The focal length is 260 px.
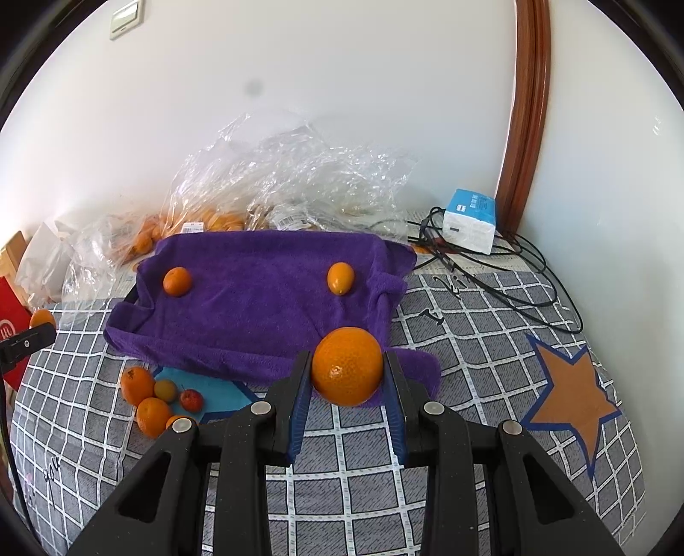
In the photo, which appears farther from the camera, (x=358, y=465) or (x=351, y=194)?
(x=351, y=194)

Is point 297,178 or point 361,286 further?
point 297,178

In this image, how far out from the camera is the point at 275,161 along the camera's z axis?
0.400 meters

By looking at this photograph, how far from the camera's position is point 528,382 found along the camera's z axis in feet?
0.721

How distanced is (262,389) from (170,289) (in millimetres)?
189

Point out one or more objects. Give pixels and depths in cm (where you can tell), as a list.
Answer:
- grey checked cloth (470, 342): 26.2 cm
- tissue pack (470, 223): 37.4 cm
- orange star (569, 398)
- plain white wall (299, 107): 37.2 cm
- purple towel (265, 300): 30.4 cm

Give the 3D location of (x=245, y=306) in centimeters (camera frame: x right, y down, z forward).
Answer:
(-12.0, 1.8, 29.6)

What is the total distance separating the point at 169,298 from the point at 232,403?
0.185 m

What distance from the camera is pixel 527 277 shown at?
350 millimetres

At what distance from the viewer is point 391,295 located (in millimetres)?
270

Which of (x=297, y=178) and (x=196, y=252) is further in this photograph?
(x=297, y=178)

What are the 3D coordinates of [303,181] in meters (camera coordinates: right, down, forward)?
(-0.071, -0.178, 0.401)

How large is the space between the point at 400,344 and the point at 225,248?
283mm

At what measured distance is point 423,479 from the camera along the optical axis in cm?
16.5

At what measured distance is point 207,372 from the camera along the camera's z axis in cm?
22.5

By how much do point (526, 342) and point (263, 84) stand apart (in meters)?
0.552

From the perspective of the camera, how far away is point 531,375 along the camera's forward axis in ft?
0.739

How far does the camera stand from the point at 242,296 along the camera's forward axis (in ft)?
1.009
